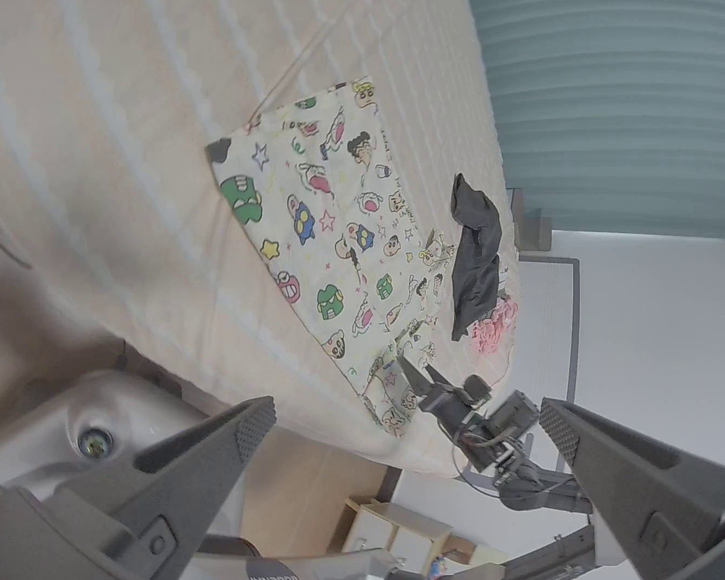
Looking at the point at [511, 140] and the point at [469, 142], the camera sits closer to the point at [469, 142].
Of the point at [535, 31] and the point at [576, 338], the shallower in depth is the point at [535, 31].
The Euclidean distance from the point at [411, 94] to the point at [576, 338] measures 1.532 m.
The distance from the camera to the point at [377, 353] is 0.476 m.
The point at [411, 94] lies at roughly 0.507 m from the camera.
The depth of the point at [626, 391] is 1.016 m.
